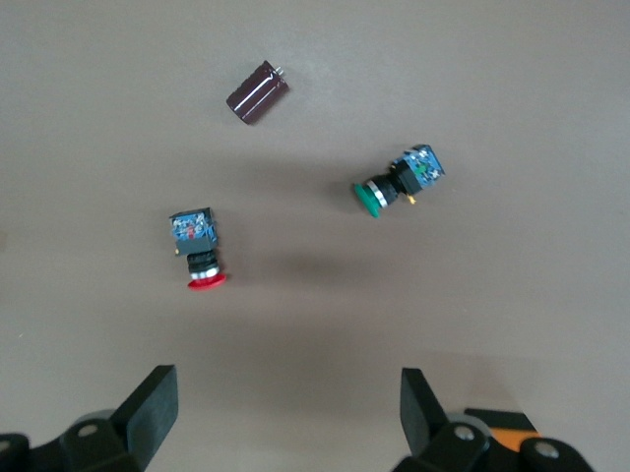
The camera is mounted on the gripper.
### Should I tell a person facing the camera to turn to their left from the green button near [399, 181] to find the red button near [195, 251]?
no

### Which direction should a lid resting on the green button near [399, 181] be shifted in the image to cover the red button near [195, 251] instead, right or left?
left

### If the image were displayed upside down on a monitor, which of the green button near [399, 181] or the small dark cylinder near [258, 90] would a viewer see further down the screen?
the small dark cylinder

